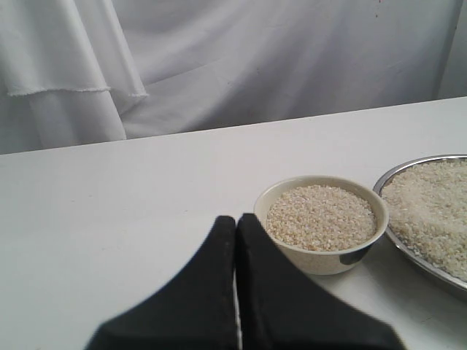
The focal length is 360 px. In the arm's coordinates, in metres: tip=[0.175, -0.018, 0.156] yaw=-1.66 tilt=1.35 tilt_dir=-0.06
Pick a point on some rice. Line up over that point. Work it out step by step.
Rice: at (318, 218)
Where the gripper would land: below the image
Gap right in the image ~ 0.070 m
Gap up in the image ~ 0.188 m
Image right, in the arm's axes = (cos(yaw), sin(yaw)) = (cos(-1.66), sin(-1.66)) = (-0.089, -0.996)
Image up, in the arm's axes = (-sin(yaw), cos(yaw)) = (0.996, -0.089)
Move = gap right * image right + gap up * image up = 0.070 * (-0.089, -0.996) + 0.188 * (0.996, -0.089) = (0.181, -0.086) m
Goal = tip + move = (0.175, -0.018) + (0.181, -0.086) = (0.356, -0.104) m
Length of the move = sqrt(0.181**2 + (-0.086)**2) = 0.200 m
Already lined up (within 0.02 m)? 0.200 >= 0.02, so no
